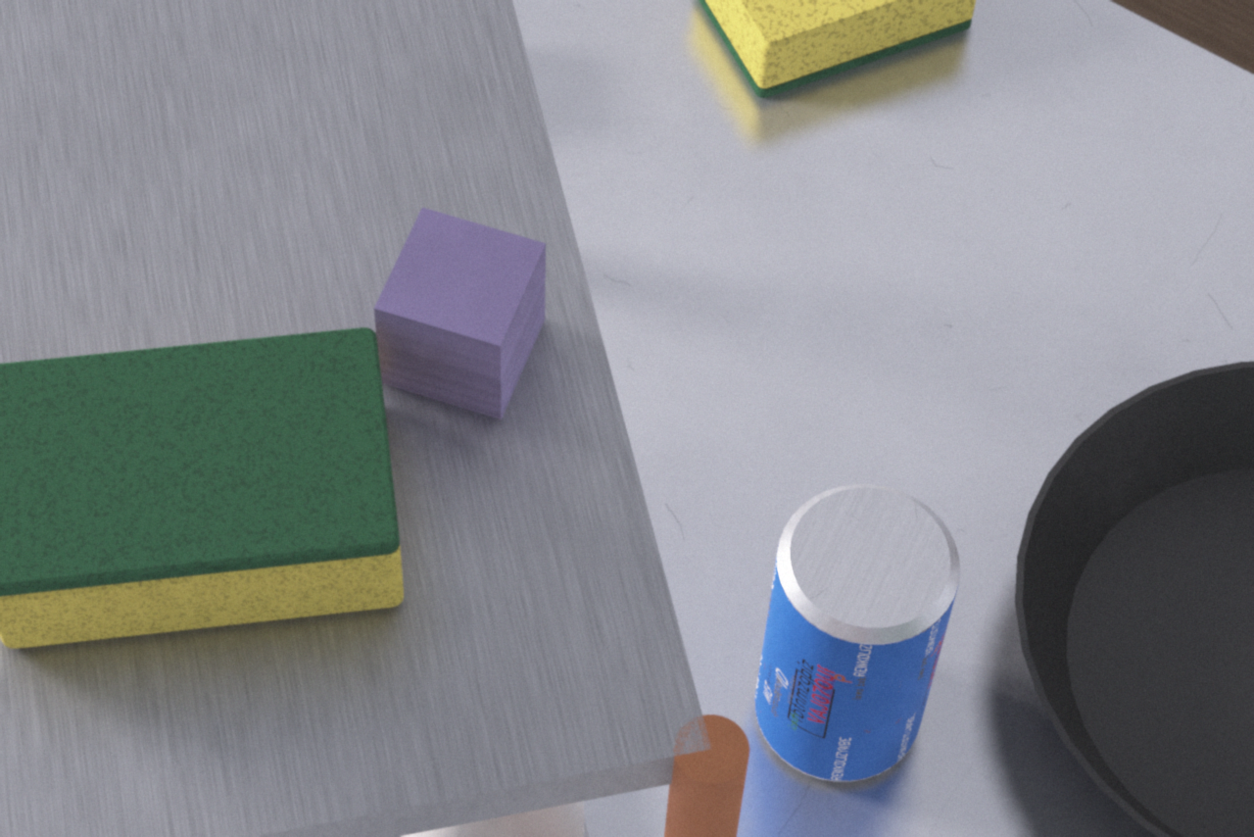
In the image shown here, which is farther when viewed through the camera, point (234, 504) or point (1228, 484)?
point (1228, 484)

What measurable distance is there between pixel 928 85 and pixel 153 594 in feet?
2.13

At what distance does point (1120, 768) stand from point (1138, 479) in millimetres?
128

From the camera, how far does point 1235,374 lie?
1.12m

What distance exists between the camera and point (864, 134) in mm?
1242

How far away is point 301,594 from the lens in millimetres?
709

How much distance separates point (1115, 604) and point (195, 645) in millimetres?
501

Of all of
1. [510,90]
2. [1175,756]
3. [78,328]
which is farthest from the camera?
[1175,756]

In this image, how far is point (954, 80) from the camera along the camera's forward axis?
1.26m

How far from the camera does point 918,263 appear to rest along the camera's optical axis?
3.948 feet

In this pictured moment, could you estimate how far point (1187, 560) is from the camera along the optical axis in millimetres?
1121

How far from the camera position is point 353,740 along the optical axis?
2.305 feet

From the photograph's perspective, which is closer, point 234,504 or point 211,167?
point 234,504

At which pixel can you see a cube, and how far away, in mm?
(460, 312), 732 mm

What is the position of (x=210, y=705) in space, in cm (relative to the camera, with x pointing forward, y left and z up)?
(70.7, 10.8, -7.4)

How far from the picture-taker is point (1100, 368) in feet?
3.86

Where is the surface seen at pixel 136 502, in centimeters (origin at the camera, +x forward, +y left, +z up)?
(69.9, 12.5, -2.1)

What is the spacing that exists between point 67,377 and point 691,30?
605 millimetres
